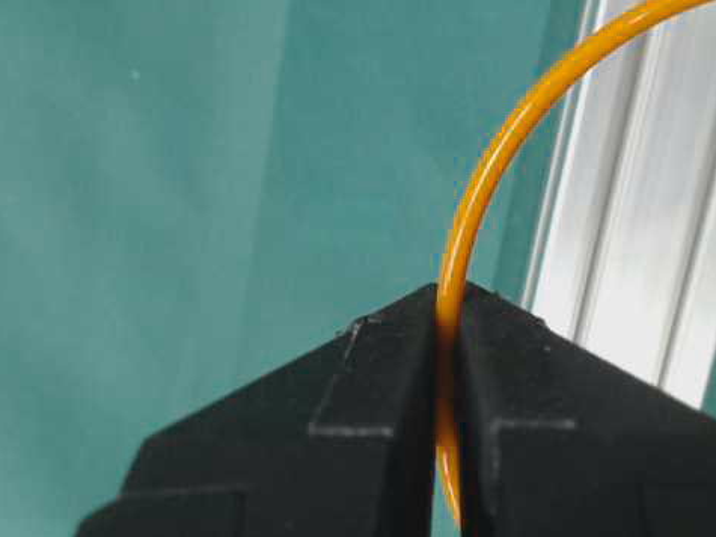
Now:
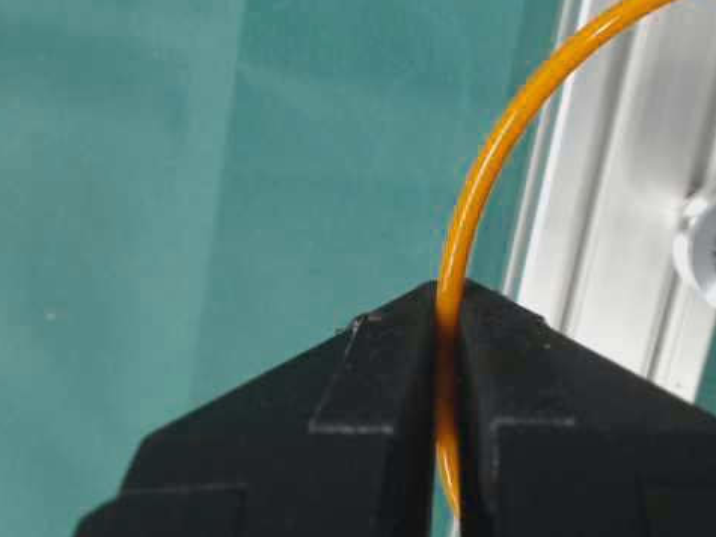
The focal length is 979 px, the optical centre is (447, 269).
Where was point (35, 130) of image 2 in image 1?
out of view
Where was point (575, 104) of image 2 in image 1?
out of view
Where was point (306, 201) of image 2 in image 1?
out of view
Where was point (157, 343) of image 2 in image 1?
[234, 98]
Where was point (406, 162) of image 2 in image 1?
out of view
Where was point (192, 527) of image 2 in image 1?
on the gripper
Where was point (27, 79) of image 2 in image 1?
out of view
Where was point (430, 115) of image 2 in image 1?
out of view
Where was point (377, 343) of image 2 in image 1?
on the gripper
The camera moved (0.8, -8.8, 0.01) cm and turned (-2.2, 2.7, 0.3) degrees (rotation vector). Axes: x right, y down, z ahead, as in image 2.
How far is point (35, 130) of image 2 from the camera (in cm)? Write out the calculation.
Same point in image 1: out of view, so can't triangulate
Depth by eye ≈ 28.2 cm
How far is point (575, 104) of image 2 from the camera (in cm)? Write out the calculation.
Same point in image 1: out of view, so can't triangulate
Depth by eye ≈ 26.7 cm
